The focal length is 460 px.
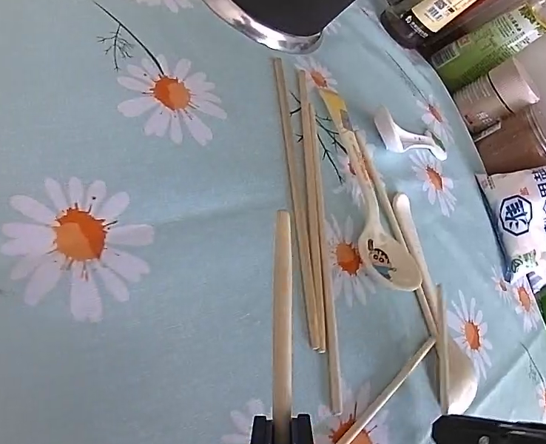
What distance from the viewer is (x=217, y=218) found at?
21.7 centimetres

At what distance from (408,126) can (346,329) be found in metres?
0.221

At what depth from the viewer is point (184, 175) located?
0.709 ft

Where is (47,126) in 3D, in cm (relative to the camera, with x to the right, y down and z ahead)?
(-9.9, -4.7, 18.4)

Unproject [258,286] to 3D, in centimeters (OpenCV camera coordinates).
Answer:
(-0.7, 3.0, 21.4)

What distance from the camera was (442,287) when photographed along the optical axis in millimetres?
313

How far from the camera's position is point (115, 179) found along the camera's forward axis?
0.633ft

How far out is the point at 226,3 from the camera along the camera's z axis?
291 mm

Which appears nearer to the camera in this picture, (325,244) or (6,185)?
(6,185)

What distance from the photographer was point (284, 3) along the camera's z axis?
11.29 inches

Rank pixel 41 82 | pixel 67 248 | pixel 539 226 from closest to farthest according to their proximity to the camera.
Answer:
pixel 67 248 < pixel 41 82 < pixel 539 226

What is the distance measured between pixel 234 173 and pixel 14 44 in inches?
5.31

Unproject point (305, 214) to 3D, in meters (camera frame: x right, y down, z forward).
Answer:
(0.018, -0.004, 0.253)

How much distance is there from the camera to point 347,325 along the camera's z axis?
239 millimetres

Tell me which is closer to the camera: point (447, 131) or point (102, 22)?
point (102, 22)

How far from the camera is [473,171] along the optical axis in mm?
440

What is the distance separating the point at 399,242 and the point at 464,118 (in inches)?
9.46

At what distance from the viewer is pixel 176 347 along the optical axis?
176 mm

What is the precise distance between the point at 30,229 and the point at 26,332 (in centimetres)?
4.1

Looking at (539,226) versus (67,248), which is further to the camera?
(539,226)

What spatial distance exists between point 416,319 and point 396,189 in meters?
0.098

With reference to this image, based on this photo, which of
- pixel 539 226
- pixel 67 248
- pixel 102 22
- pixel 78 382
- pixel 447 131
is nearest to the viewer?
pixel 78 382

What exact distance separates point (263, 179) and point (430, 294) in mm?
136
